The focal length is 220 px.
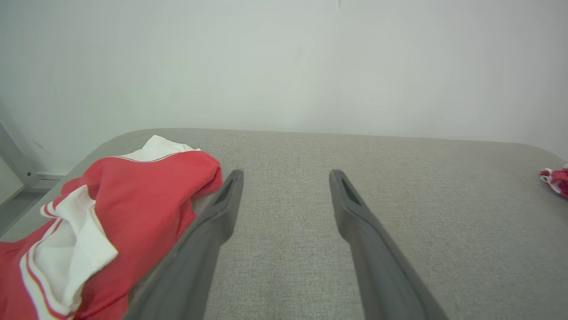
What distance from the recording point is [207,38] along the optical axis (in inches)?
19.25

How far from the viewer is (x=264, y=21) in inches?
18.69

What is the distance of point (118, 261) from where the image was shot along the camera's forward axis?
0.16 m

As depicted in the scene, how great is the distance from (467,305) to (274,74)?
1.708ft

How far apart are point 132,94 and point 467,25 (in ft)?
2.78

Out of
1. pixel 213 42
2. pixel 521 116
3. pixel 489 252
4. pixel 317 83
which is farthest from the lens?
pixel 521 116

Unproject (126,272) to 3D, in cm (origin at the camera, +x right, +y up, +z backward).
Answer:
(-12.2, -9.3, -16.6)

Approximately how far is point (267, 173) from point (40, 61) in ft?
2.13

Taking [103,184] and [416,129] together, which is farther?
[416,129]

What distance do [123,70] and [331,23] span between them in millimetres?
507

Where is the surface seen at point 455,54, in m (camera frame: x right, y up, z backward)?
(0.439, 0.249, -0.530)

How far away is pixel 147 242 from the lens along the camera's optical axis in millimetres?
178

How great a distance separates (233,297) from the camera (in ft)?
0.61

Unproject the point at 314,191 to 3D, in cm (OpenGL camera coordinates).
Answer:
(4.3, -5.1, -29.0)

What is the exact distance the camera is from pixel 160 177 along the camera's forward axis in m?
0.25

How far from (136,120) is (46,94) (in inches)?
9.24

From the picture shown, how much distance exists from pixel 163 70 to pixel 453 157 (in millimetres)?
655

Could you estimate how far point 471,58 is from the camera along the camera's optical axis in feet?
1.76

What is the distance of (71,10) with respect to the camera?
0.45 m

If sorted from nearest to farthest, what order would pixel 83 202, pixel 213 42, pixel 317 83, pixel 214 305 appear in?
1. pixel 214 305
2. pixel 83 202
3. pixel 213 42
4. pixel 317 83

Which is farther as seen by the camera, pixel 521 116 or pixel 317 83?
pixel 521 116

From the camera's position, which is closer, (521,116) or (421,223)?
(421,223)

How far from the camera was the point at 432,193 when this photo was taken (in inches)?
11.92
